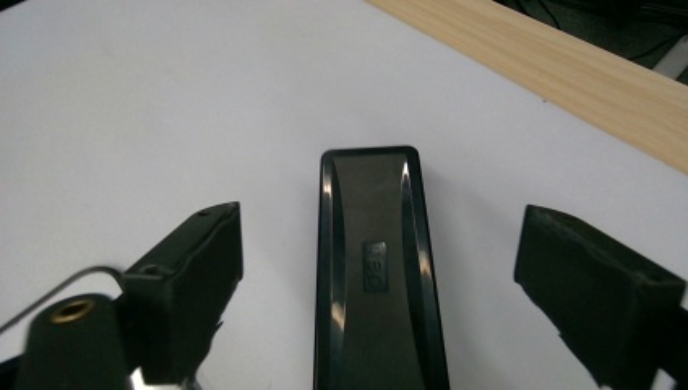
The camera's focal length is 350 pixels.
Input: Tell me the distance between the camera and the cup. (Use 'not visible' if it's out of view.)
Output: not visible
